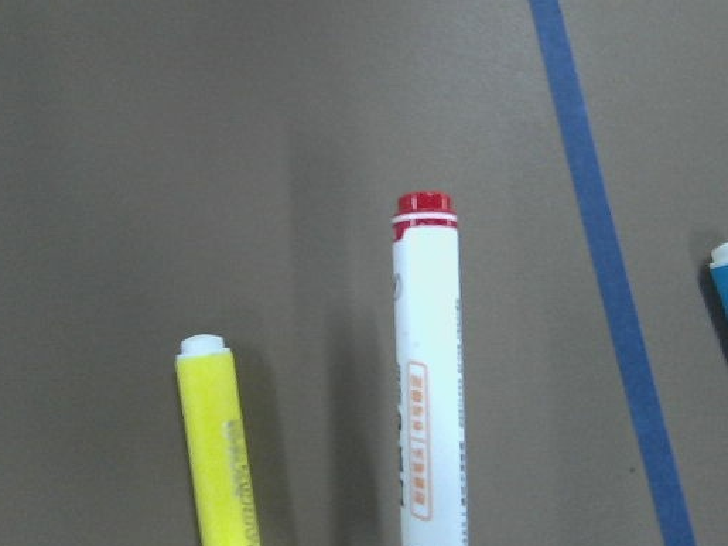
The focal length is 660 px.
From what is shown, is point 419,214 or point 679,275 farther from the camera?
point 679,275

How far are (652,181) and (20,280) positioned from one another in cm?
19.9

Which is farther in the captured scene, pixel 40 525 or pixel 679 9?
pixel 679 9

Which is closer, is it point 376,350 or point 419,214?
point 419,214

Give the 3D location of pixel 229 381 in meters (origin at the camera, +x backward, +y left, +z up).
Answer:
(-0.187, 0.038, -0.031)

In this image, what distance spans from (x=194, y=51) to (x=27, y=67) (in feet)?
0.168

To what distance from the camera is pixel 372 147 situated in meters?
0.209

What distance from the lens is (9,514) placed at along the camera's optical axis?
0.190m

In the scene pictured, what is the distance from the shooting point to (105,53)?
210mm

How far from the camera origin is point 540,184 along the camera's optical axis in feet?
0.687

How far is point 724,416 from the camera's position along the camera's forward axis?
20.1 cm

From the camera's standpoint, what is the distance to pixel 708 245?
208 mm

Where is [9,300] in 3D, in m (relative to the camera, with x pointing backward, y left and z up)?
(-0.199, 0.105, -0.008)

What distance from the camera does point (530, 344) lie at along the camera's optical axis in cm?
20.2

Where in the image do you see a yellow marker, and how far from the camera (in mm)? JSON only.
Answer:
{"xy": [225, 481], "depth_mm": 181}

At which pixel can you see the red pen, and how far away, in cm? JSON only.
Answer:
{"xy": [424, 410], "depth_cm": 13.3}

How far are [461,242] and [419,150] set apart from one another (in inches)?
1.28

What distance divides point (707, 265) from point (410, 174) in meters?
0.100

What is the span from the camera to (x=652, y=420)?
20.0cm
